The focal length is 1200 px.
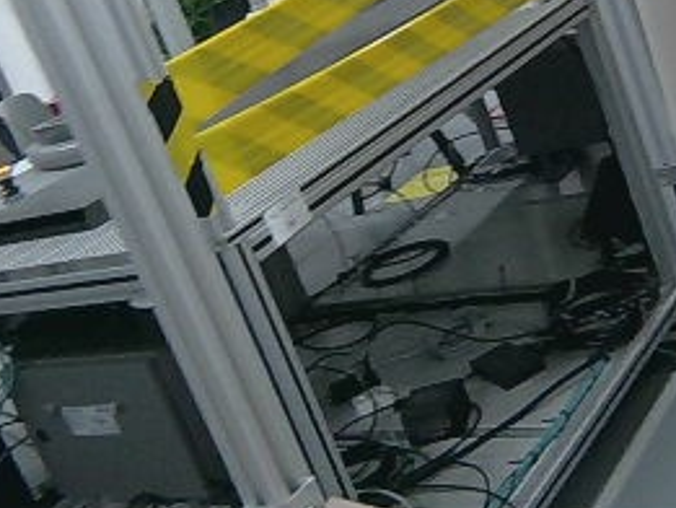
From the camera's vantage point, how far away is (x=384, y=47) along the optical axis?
194.3 cm

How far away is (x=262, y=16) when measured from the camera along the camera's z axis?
5.707 ft

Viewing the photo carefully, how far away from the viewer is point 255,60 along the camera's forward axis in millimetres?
1722

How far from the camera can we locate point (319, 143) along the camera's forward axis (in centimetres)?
182.4

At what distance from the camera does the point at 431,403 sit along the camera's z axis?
248.7 centimetres

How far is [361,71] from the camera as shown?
6.232ft

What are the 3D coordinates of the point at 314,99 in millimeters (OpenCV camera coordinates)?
(-35, -231, 1808)

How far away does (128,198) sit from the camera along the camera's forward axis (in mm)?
667

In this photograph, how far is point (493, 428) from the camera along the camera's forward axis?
7.813 ft

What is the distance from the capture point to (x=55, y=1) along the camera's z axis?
24.96 inches

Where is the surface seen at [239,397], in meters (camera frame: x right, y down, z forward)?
(-0.054, 0.080, 0.701)
